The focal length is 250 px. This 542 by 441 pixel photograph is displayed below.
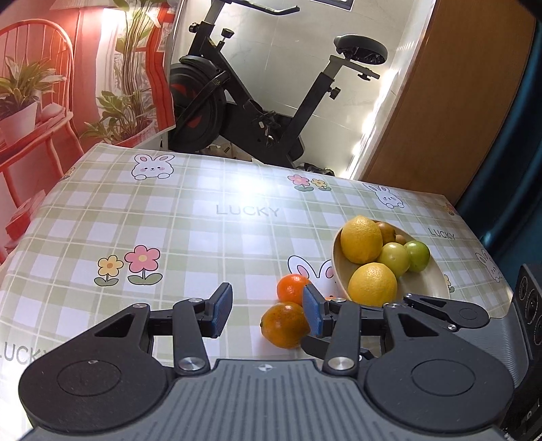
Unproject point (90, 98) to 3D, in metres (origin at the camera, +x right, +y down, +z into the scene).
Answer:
(-0.590, -0.439, 0.611)

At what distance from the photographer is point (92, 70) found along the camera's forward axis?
0.547 meters

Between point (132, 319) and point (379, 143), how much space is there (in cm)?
70.4

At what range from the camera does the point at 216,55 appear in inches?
34.31

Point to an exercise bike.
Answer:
(257,102)

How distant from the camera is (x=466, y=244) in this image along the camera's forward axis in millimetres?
437

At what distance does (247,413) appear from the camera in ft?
0.141

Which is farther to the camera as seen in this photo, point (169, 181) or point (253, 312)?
point (169, 181)

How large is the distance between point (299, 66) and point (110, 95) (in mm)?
867

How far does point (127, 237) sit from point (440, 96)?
0.726 metres

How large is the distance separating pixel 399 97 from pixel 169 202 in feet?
1.965

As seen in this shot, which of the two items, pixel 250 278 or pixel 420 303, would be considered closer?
pixel 420 303

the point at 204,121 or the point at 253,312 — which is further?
the point at 204,121

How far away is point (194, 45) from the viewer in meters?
0.864

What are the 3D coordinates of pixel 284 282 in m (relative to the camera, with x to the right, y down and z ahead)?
(0.017, 0.052, 0.243)

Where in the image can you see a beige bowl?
[430,282]

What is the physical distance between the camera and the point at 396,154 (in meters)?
0.615

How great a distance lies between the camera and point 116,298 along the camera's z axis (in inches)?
8.32

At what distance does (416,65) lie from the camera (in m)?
0.449
